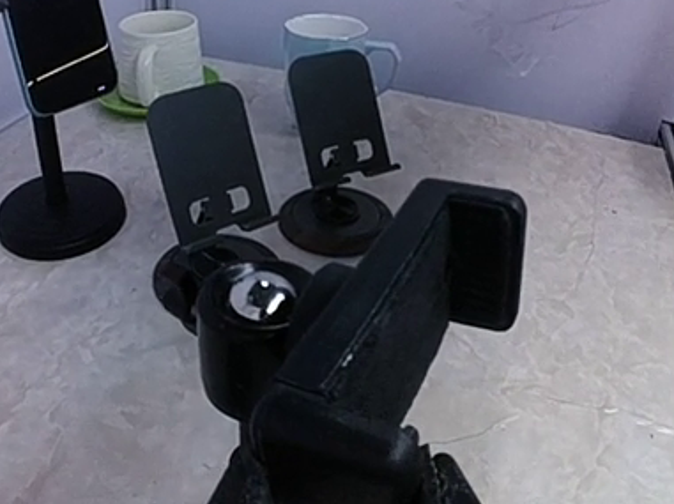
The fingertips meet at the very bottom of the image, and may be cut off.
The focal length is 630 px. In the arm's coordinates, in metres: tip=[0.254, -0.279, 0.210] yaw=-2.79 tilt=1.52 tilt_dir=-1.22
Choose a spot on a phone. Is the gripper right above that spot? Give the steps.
Phone: pixel (55, 20)
Going straight down, the gripper lands at: (342, 482)
Error right in the picture: about -0.179 m
Error up in the picture: about 0.312 m
Picture right, in the arm's axes = (cos(yaw), sin(yaw)) = (cos(-2.79), sin(-2.79)) = (-0.939, -0.344)
Picture up, in the arm's axes = (-sin(yaw), cos(yaw)) = (0.344, -0.939)
Move = error right * picture right + error up * picture up = -0.179 * (-0.939, -0.344) + 0.312 * (0.344, -0.939) = (0.275, -0.231) m
Target = tip + move = (0.254, -0.279) + (0.275, -0.231) = (0.529, -0.510) m
Distance to move = sqrt(0.275^2 + (-0.231)^2) = 0.359 m
Lined up (within 0.02 m)? 0.359 >= 0.02, so no
